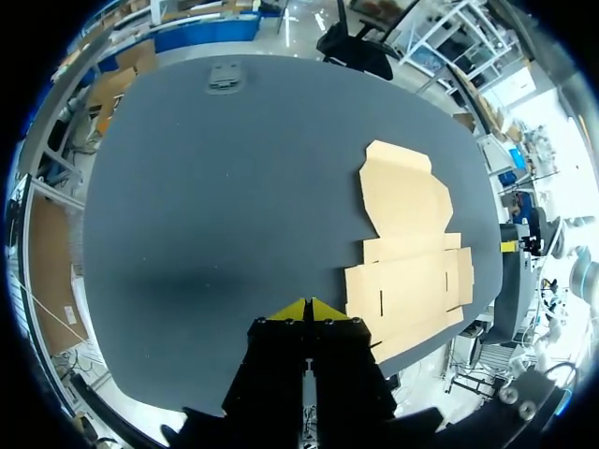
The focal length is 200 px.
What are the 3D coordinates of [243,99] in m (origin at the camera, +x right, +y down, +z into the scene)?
(-0.113, -0.232, 0.276)

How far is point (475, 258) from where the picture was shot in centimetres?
40.0

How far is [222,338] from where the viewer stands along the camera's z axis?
0.22 m

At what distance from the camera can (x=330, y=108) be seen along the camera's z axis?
0.32 m

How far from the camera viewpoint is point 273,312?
0.24 m

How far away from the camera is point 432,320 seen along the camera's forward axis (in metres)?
0.32

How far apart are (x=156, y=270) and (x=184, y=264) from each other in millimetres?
47

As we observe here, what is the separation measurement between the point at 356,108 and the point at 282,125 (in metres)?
0.17

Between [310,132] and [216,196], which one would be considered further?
[310,132]

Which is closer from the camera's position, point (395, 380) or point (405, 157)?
point (405, 157)

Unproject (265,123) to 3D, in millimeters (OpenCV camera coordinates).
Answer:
(-69, -175, 280)

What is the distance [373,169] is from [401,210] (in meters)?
0.09

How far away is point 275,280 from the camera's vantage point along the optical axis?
251 mm

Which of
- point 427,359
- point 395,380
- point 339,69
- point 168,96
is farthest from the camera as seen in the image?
point 427,359

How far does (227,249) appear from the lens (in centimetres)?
23.9

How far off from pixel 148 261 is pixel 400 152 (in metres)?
0.47

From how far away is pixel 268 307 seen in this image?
0.794ft

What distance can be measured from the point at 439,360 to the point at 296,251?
1984 millimetres

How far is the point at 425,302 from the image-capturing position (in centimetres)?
31.9

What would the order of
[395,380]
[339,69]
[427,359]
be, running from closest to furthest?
[339,69] → [395,380] → [427,359]

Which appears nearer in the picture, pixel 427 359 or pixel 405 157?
pixel 405 157

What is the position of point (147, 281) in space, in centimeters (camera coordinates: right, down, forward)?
(-22.0, 6.8, 19.6)

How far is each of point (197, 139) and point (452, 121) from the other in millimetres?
792
